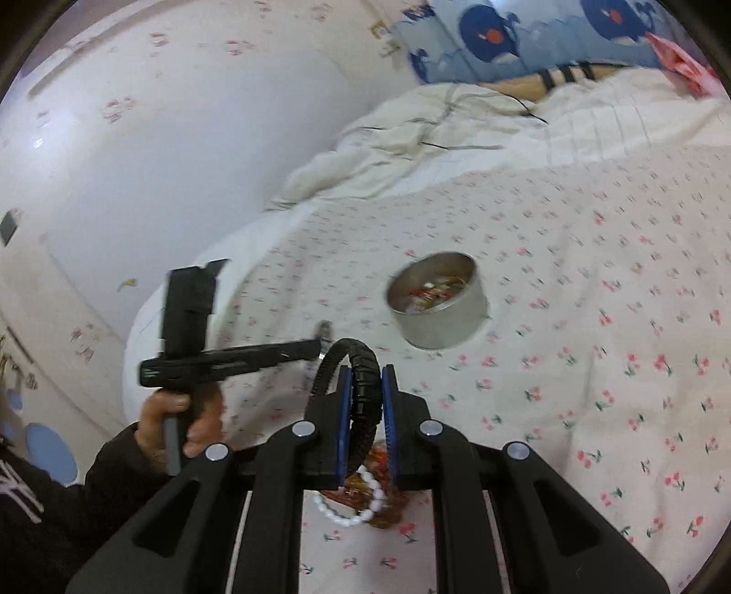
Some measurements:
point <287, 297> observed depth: 51.3 centimetres
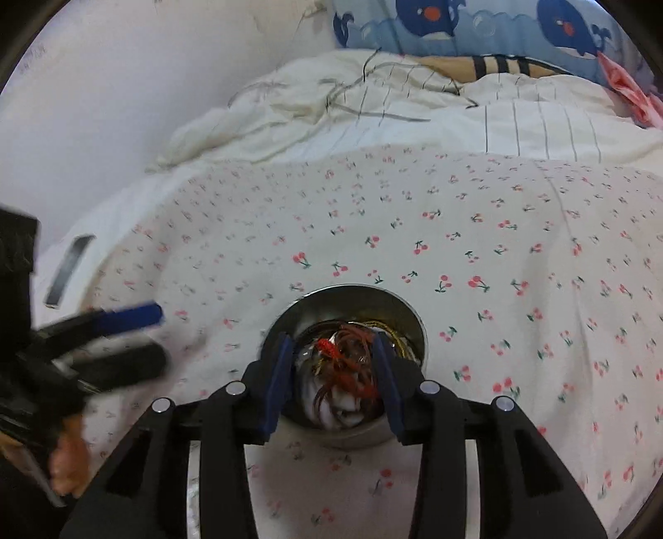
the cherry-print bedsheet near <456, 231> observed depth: 22.0 centimetres
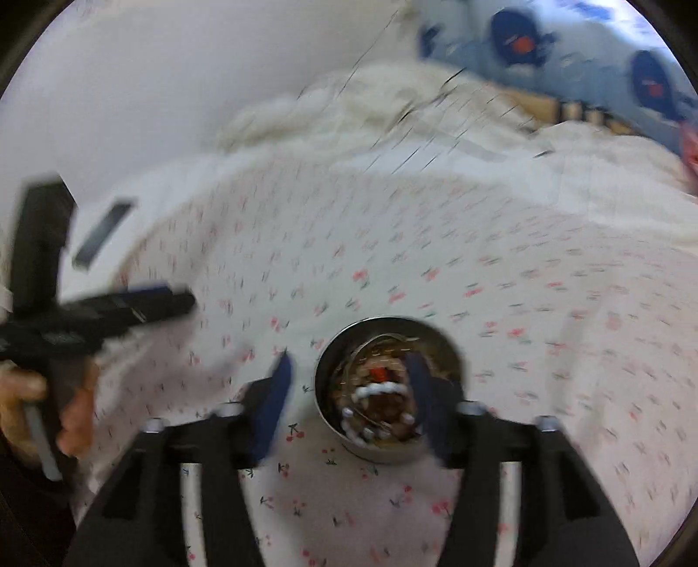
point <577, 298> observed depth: 18.4 centimetres
